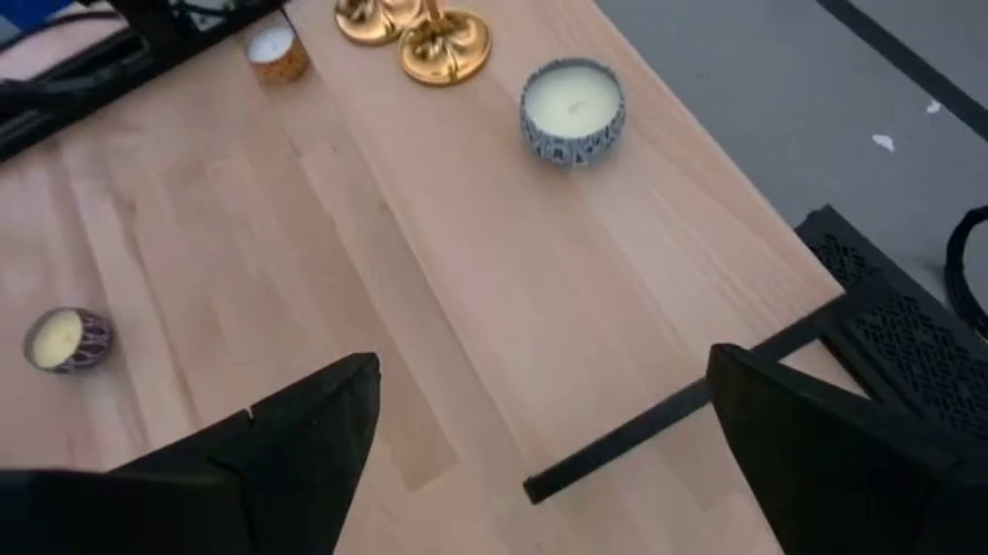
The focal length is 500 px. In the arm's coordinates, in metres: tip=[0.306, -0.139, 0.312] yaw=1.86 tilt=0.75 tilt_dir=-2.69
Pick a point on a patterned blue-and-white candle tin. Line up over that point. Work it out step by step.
Patterned blue-and-white candle tin: at (575, 107)
Spot straight below the gripper: (566, 432)
Error right in the picture ~ 0.015 m
Error up in the picture ~ 0.178 m
Picture right, in the arm's axes = (cos(yaw), sin(yaw)) = (cos(1.86), sin(1.86)) = (-0.285, 0.958)
Picture up, in the arm's axes = (-sin(yaw), cos(yaw)) = (-0.958, -0.285)
Move = error right * picture right + error up * picture up = 0.015 * (-0.285, 0.958) + 0.178 * (-0.958, -0.285) = (-0.175, -0.036) m
New position = tip + move = (0.306, -0.139) + (-0.175, -0.036) = (0.131, -0.175) m
Distance to move = sqrt((-0.175)**2 + (-0.036)**2) = 0.179 m
Already lined up (within 0.02 m)? 0.179 >= 0.02, so no
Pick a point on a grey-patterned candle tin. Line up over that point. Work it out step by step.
Grey-patterned candle tin: at (564, 151)
Spot straight below the gripper: (566, 432)
Error right in the picture ~ 0.007 m
Error up in the picture ~ 0.150 m
Picture right, in the arm's axes = (cos(yaw), sin(yaw)) = (cos(1.86), sin(1.86)) = (-0.285, 0.958)
Picture up, in the arm's axes = (-sin(yaw), cos(yaw)) = (-0.958, -0.285)
Move = error right * picture right + error up * picture up = 0.007 * (-0.285, 0.958) + 0.150 * (-0.958, -0.285) = (-0.146, -0.036) m
New position = tip + move = (0.306, -0.139) + (-0.146, -0.036) = (0.160, -0.175) m
Distance to move = sqrt((-0.146)**2 + (-0.036)**2) = 0.150 m
Already lined up (within 0.02 m)? 0.150 >= 0.02, so no
